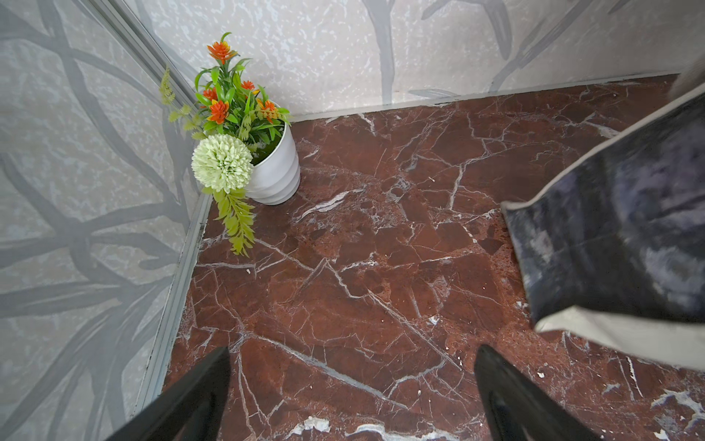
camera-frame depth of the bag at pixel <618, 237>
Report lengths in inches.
8.1 in
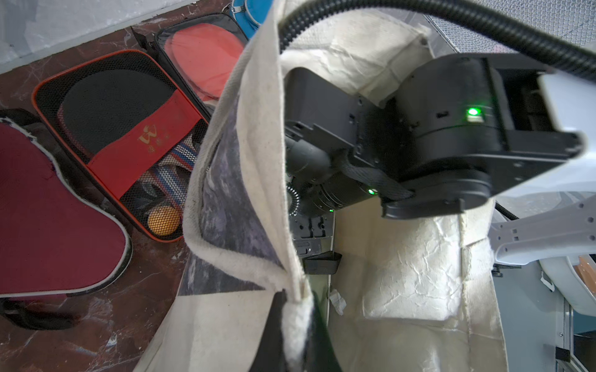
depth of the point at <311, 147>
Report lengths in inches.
5.2 in
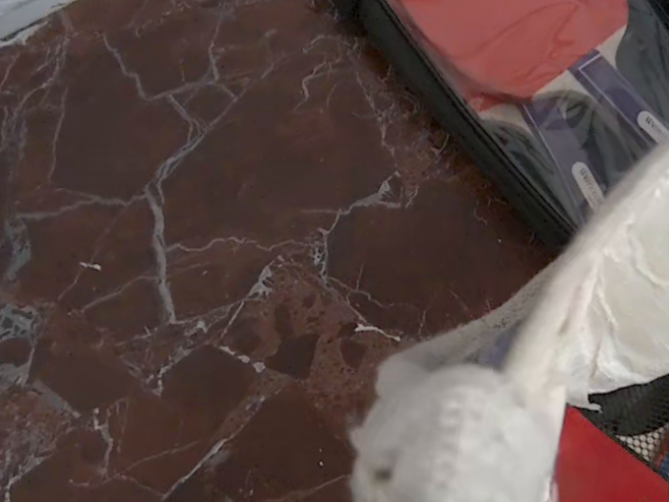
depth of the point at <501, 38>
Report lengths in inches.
16.8 in
